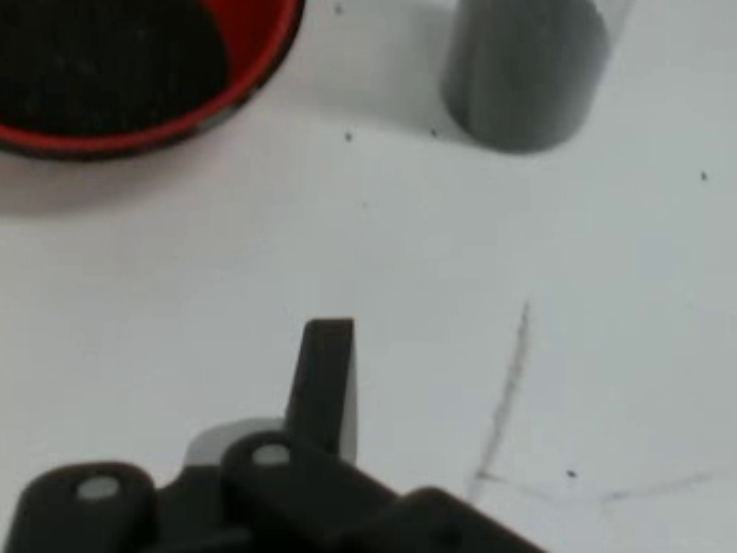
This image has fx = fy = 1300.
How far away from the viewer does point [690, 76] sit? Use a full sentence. The z-distance from the camera to point [690, 76] is 552 mm.
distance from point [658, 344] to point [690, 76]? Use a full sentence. Point [690, 76] lies at a distance from point [658, 344] of about 126 mm.
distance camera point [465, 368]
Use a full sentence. Along the camera's viewing axis, point [465, 368] is 491 mm out.
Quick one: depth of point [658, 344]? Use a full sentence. The z-distance from the camera to point [658, 344] is 500 mm.
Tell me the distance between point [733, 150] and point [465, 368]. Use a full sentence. A string stretched from point [733, 150] to point [465, 368] would measure 152 mm.
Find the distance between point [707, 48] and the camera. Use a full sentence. The camera depth at point [707, 48] is 559 mm.
